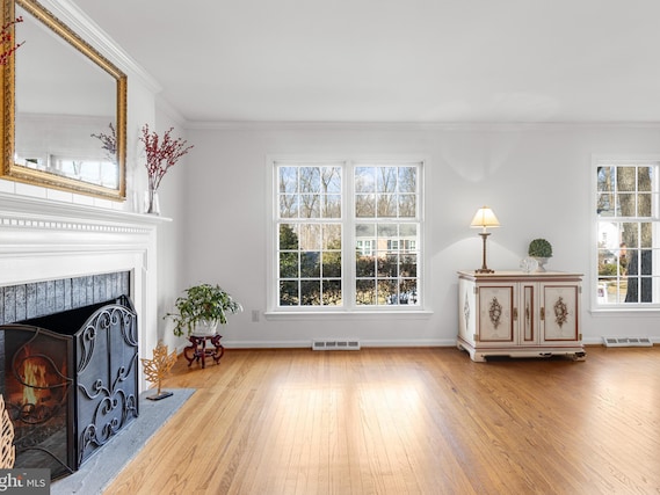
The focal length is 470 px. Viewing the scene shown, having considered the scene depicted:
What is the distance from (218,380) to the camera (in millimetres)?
4094

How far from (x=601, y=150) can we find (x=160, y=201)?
188 inches

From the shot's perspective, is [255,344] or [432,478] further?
[255,344]

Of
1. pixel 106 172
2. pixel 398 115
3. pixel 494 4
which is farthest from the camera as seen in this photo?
pixel 398 115

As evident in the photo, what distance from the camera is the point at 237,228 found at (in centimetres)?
525

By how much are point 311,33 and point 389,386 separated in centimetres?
271

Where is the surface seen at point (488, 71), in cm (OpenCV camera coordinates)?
(124, -138, 368)

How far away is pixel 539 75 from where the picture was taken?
3780 millimetres

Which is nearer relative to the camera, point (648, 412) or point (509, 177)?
point (648, 412)

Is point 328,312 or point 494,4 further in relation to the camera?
point 328,312

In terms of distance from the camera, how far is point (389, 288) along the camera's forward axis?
5388mm

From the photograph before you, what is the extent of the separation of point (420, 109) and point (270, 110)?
1.50m

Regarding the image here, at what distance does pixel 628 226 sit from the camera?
5405 millimetres

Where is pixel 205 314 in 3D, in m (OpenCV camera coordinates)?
(-1.18, 0.64, 4.54)

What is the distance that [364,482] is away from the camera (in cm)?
231

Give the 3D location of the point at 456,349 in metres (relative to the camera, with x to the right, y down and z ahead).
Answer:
(1.38, 1.12, 5.16)

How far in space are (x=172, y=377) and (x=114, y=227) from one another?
1.67m

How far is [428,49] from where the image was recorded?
10.7 ft

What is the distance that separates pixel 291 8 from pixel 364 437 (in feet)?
8.36

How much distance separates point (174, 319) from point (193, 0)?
290 centimetres

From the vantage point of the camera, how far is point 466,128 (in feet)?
17.3

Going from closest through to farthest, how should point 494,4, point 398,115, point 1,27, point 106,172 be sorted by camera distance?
point 1,27 < point 494,4 < point 106,172 < point 398,115

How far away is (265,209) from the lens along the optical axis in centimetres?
525
